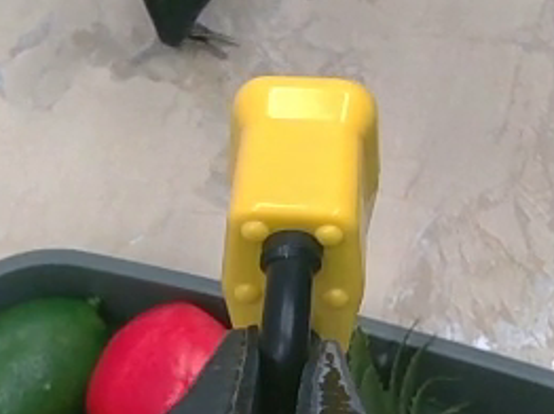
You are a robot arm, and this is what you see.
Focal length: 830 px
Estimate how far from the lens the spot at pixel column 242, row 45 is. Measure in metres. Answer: about 0.56 m
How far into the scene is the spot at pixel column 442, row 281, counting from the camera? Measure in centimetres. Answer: about 46 cm
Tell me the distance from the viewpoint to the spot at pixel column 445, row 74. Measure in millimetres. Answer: about 536 mm
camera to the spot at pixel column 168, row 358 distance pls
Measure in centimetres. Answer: about 36 cm
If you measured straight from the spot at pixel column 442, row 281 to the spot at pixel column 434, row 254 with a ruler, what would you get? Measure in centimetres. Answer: about 2 cm
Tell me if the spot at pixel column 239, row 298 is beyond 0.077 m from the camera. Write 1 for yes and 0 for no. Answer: 1
